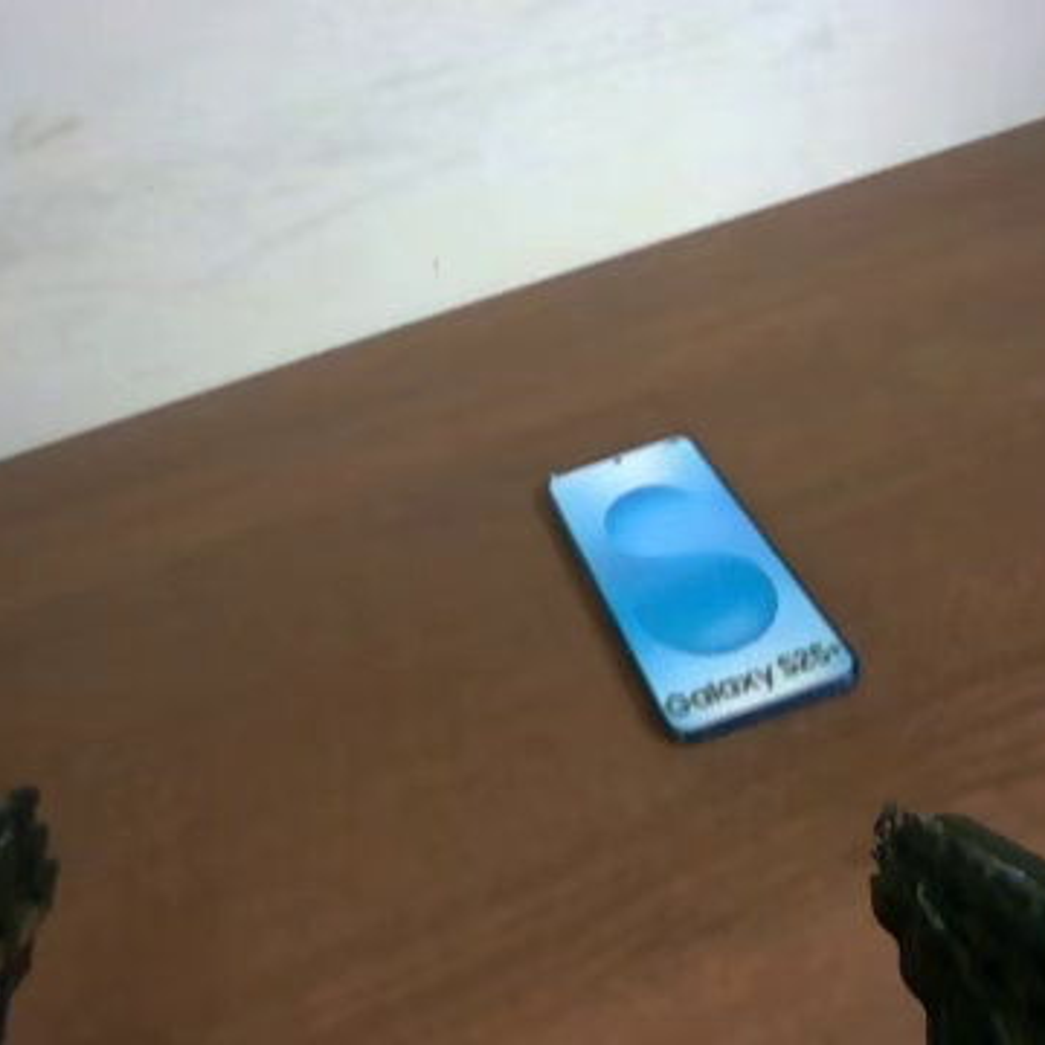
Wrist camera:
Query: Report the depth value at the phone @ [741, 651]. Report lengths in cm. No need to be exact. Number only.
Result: 36
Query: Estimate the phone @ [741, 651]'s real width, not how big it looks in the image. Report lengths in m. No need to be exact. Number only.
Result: 0.07
